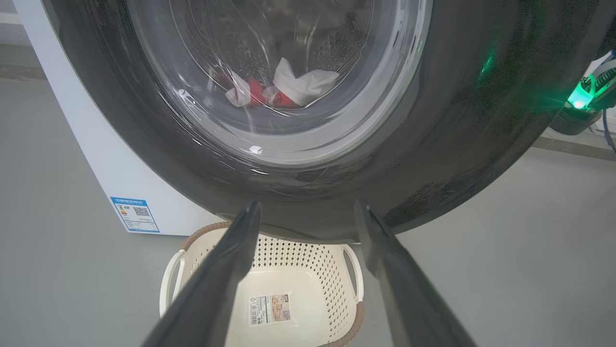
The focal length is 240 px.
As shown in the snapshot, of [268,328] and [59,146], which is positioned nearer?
[268,328]

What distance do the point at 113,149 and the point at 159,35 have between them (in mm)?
207

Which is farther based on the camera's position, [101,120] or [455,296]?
[455,296]

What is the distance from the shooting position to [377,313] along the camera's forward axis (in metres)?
0.486

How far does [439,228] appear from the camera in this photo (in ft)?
2.241

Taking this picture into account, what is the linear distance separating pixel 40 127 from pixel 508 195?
1644mm

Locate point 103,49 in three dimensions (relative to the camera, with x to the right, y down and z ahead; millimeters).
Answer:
(-226, -135, 254)

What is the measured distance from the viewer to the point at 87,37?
0.241m

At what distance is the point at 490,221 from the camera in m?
0.733

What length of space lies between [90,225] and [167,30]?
1.737 feet

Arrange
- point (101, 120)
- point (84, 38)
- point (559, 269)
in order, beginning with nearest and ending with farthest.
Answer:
1. point (84, 38)
2. point (101, 120)
3. point (559, 269)

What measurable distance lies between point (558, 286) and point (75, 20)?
107.3 cm

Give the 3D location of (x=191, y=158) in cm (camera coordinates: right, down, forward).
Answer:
(-15.7, -1.5, 32.7)

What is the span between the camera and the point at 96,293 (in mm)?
448

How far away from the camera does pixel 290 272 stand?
1.732 ft

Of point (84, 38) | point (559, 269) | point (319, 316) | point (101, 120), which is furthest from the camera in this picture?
point (559, 269)

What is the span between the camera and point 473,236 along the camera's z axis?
26.69 inches

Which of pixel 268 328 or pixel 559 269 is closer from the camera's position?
pixel 268 328

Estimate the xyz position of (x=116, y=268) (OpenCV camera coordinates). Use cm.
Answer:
(-39.9, 20.9, 49.0)

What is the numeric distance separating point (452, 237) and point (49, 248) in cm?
99.9

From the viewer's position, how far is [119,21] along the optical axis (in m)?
0.251

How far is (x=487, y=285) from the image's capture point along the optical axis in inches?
22.20

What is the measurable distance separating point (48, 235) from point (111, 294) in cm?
24.2
